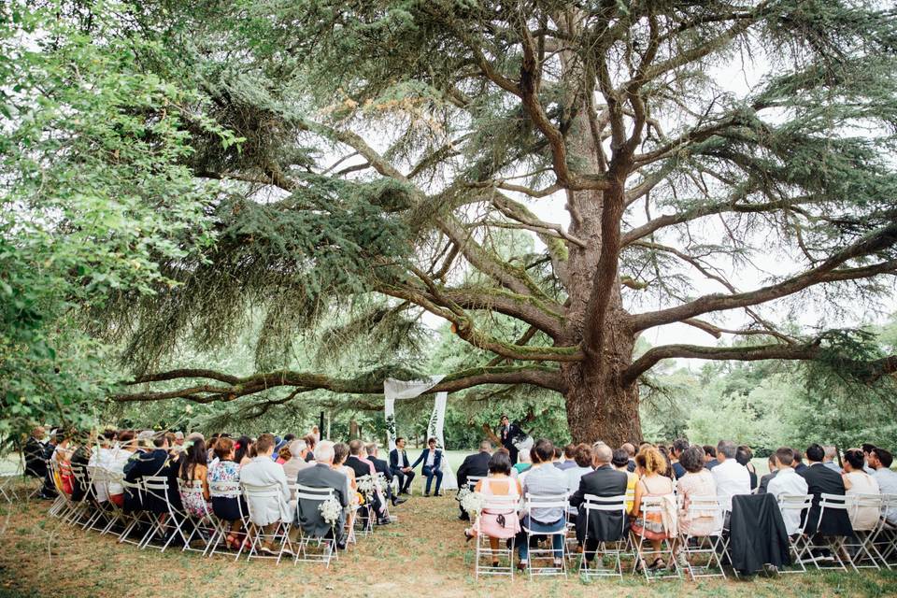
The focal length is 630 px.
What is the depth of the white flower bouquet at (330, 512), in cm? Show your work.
Opposite edges: (323, 500), (337, 520)
Actual size ≈ 24.5 cm
Size in the image = √((337 - 323)² + (520 - 500)²) = 24 px
Distance from the camera = focal length × actual size / size in the image = 630 × 24.5 / 24 = 643.1 cm
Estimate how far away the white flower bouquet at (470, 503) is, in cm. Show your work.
Opposite edges: (471, 491), (471, 517)
Actual size ≈ 26.0 cm
Size in the image = 517 - 491 = 26 px
Distance from the camera = focal length × actual size / size in the image = 630 × 26.0 / 26 = 630.0 cm
